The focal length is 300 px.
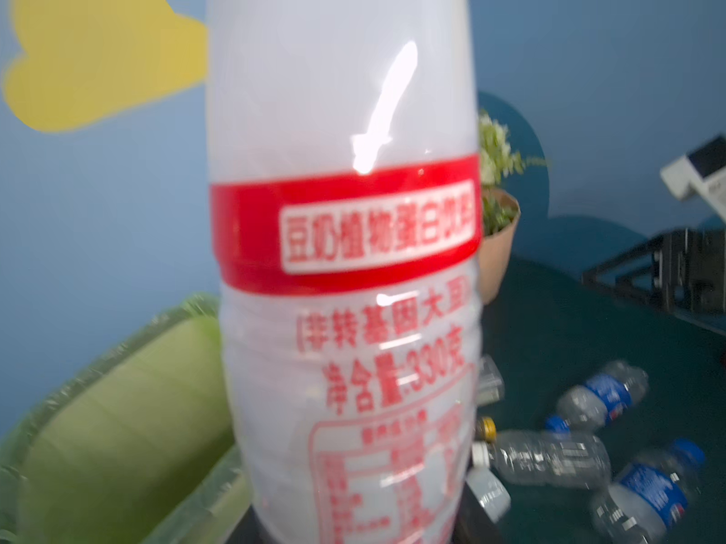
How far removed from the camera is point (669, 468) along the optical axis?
0.351 meters

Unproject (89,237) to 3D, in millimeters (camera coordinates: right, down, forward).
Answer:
(-378, -43, 419)

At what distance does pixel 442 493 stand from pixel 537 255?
79.2 cm

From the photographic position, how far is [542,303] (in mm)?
630

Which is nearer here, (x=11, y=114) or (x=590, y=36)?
(x=11, y=114)

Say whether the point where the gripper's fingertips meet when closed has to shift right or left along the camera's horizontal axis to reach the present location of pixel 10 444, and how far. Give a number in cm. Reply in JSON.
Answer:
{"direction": "left", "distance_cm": 33.0}

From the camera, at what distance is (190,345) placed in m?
0.393

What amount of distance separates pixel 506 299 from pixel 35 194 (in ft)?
2.545

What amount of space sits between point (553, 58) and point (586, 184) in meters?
0.221

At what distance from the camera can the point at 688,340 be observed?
51.8cm

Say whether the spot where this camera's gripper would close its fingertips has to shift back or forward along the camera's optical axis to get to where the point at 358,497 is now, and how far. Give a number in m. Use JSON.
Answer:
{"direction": "back", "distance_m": 0.038}

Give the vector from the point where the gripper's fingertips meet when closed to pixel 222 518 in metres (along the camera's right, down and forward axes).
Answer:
(-0.100, 0.109, 0.117)

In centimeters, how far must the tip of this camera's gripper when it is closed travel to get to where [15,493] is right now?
35.3

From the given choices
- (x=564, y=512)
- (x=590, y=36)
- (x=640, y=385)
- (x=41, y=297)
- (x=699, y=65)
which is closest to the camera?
(x=564, y=512)

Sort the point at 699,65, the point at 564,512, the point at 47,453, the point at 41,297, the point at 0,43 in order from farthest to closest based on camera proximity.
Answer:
the point at 699,65
the point at 41,297
the point at 564,512
the point at 0,43
the point at 47,453

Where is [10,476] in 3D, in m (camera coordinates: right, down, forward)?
(-0.312, 0.167, 0.247)

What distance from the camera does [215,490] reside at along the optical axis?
199 millimetres

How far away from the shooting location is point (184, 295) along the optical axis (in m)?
0.530

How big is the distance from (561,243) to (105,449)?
34.01 inches

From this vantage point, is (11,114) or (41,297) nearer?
(11,114)

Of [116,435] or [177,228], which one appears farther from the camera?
[177,228]

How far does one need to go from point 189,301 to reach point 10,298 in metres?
0.247

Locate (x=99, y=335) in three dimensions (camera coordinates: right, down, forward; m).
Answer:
(-0.415, 0.093, 0.464)

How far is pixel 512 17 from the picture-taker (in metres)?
0.588

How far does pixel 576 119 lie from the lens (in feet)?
1.917

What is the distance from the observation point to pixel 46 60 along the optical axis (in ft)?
1.138
